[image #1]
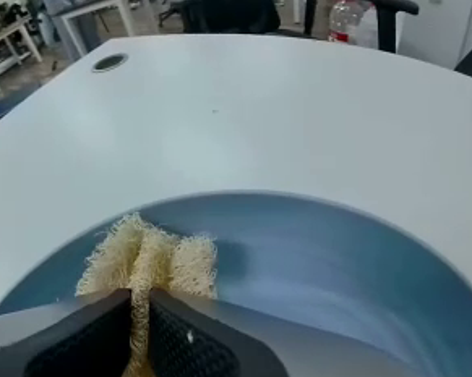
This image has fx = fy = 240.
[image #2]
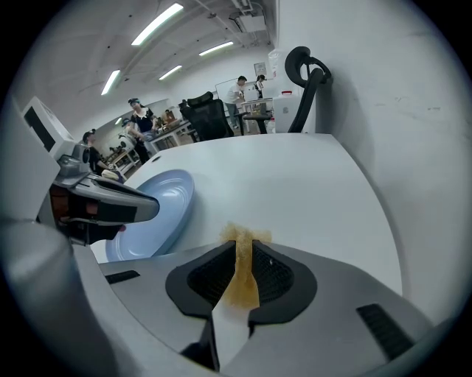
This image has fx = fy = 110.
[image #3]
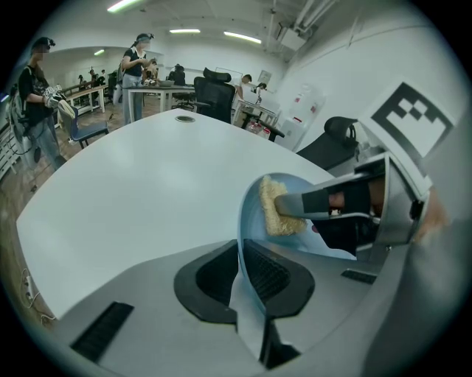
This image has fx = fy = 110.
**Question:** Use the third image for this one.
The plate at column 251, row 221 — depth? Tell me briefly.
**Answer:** Approximately 5.4 inches.

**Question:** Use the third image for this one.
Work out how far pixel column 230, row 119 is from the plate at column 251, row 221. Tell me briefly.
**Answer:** approx 57.8 inches

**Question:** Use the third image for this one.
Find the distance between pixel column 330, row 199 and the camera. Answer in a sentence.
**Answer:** I'd estimate 2.9 inches.

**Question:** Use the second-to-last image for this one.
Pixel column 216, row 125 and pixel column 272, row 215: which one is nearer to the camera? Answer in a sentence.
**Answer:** That would be pixel column 272, row 215.

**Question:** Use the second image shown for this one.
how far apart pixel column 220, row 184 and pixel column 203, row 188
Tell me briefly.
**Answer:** Just about 1.6 inches.

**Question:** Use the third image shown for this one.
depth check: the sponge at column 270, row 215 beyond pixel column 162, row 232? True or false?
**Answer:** True

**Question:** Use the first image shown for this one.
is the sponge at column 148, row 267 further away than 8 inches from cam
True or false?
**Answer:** False

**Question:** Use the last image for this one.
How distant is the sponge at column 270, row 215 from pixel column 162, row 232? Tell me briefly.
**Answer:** Straight line: 5.0 inches.

